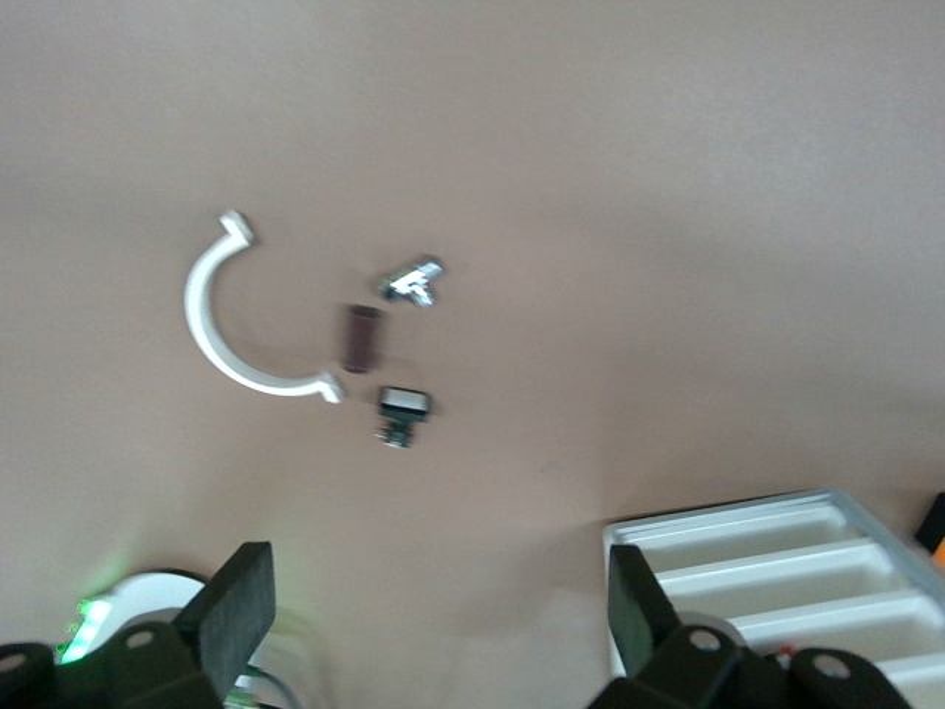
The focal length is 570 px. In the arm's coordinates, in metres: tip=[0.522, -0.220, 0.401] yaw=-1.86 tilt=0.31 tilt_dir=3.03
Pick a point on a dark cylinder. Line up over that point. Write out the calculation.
Dark cylinder: at (362, 325)
Going straight down, the gripper lands at: (440, 266)
Offset right in the image ≈ -0.075 m
Offset up in the image ≈ -0.053 m
Image right, in the arm's axes = (cos(yaw), sin(yaw)) = (cos(-1.86), sin(-1.86)) = (-0.285, -0.958)
Image up, in the arm's axes = (-sin(yaw), cos(yaw)) = (0.958, -0.285)
Move = offset right × image right + offset up × image up = -0.075 × (-0.285, -0.958) + (-0.053) × (0.958, -0.285) = (-0.029, 0.087) m
New position = tip + move = (0.522, -0.220) + (-0.029, 0.087) = (0.493, -0.133) m
Length of the move = √((-0.029)² + 0.087²) = 0.092 m
Lined up before the move (within 0.02 m)? 0.092 ≥ 0.02, so no
